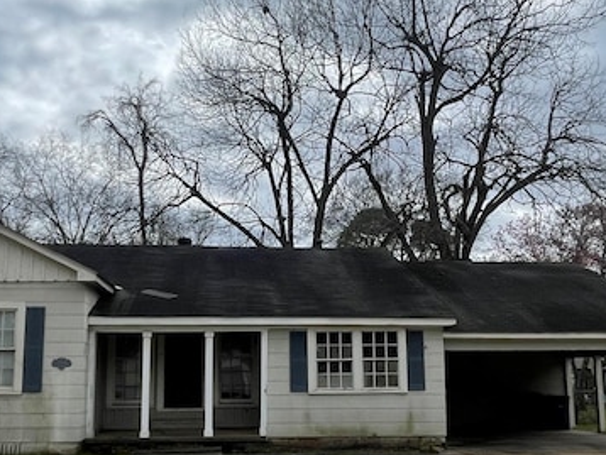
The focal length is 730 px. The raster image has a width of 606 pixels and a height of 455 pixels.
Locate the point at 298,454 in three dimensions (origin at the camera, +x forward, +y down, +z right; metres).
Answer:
(12.89, 4.04, -0.08)

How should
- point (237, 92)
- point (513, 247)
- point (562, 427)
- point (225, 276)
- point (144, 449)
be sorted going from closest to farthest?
1. point (144, 449)
2. point (225, 276)
3. point (562, 427)
4. point (237, 92)
5. point (513, 247)

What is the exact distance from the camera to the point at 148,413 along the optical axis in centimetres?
1342

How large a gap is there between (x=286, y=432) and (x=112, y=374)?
3.96 meters

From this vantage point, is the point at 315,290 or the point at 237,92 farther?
the point at 237,92

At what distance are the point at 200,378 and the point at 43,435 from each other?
137 inches

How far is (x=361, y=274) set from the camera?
16.6 metres

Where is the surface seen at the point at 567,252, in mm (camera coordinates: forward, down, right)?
(34112, 1193, 12109)

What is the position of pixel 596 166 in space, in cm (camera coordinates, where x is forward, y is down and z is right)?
(2794, -224, 1092)

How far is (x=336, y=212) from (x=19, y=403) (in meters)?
20.9

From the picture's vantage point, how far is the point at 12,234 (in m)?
13.2

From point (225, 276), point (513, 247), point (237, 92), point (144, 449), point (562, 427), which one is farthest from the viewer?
point (513, 247)

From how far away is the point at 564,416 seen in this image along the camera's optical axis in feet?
65.0

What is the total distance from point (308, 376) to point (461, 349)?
3.20m

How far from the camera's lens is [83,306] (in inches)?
517

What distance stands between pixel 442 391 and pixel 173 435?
5.27 metres

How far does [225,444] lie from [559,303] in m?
8.23

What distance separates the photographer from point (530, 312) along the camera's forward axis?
625 inches

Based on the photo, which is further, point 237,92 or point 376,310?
point 237,92

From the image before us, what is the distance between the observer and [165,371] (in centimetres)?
1498

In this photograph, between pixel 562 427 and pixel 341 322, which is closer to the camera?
pixel 341 322

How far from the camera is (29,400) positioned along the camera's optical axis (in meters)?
12.7

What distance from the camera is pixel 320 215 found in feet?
99.2
